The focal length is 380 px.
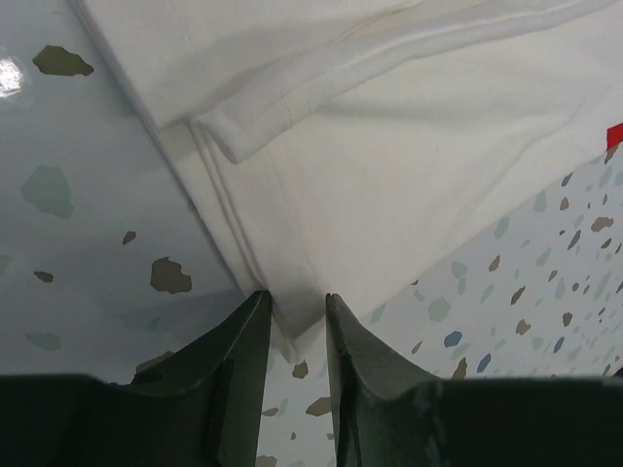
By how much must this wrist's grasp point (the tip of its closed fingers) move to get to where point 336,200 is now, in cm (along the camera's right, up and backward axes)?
(1.6, 3.9, -0.4)

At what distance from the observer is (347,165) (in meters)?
0.149

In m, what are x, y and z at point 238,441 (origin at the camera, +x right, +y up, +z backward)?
(-0.018, -0.046, -0.085)

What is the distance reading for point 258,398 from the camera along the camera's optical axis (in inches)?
4.57

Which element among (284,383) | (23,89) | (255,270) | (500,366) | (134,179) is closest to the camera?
(23,89)

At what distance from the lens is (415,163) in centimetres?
16.5

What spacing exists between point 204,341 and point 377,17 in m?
0.121

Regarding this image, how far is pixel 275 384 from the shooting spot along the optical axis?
0.584 feet

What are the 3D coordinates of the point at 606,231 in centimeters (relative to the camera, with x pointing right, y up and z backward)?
(22.3, 0.4, -28.9)

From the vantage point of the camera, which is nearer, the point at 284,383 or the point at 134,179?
the point at 134,179

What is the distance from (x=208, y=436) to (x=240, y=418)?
0.027 m

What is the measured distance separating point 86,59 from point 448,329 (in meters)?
0.219

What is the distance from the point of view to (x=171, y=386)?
0.064m

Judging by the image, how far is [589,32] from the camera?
0.615 ft

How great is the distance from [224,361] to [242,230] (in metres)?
0.063

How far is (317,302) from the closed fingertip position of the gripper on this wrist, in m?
0.018

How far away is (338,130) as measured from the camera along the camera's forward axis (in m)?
0.142

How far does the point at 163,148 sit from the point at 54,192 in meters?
0.033

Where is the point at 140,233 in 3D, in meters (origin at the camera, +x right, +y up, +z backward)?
(-0.059, 0.001, -0.125)

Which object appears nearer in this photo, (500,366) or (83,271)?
(83,271)

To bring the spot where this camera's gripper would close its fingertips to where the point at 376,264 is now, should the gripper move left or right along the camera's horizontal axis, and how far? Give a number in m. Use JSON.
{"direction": "right", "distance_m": 0.035}

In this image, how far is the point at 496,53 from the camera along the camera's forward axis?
0.163 m

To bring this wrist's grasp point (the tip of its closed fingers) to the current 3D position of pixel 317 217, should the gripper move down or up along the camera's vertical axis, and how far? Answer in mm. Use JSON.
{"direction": "up", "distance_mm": 32}

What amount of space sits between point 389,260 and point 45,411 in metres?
0.154

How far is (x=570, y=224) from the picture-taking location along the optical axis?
25.8cm

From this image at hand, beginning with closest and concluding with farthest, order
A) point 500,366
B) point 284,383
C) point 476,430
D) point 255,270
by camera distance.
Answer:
1. point 476,430
2. point 255,270
3. point 284,383
4. point 500,366
